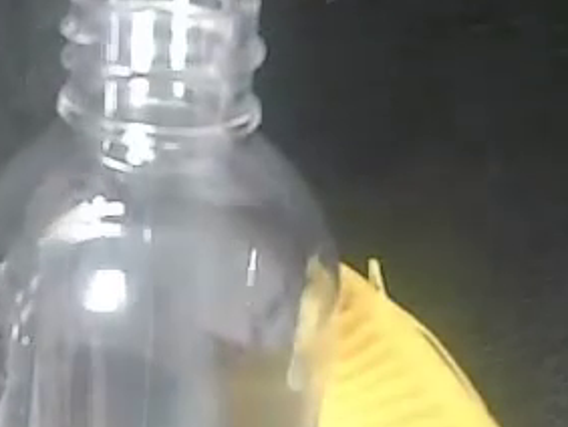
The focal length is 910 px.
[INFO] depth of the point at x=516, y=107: 152 millimetres.
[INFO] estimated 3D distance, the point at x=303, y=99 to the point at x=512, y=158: 35 millimetres.
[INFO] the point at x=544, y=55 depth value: 149 millimetres.
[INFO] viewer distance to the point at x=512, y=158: 156 millimetres.
